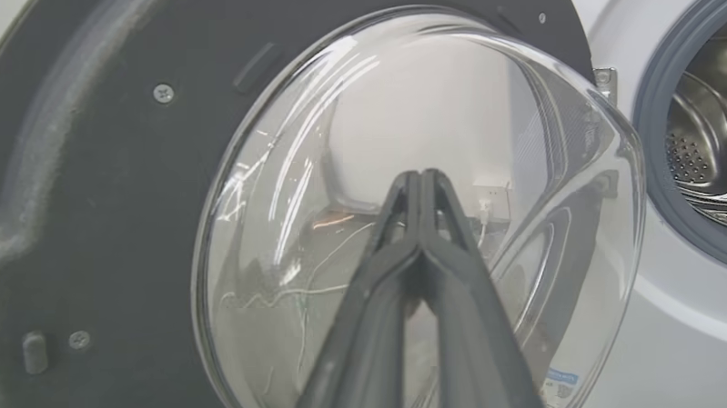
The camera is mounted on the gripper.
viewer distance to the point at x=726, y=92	646 mm
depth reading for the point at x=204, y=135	200 mm
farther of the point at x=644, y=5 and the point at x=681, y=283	The point at x=681, y=283
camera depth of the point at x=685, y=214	443 mm
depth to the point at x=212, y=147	200 mm
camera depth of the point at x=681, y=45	378 mm
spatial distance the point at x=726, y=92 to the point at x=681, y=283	406 mm
